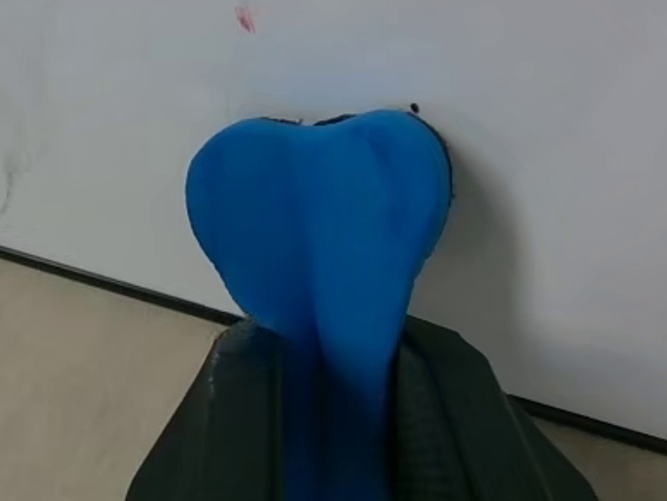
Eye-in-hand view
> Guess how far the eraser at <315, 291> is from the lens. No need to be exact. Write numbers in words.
Eighty-eight millimetres.
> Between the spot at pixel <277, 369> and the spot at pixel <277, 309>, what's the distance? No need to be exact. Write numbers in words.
Eleven millimetres.
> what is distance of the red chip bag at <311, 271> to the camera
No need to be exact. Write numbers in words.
Not in view.
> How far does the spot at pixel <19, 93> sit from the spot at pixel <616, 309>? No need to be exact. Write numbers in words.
One hundred five millimetres.
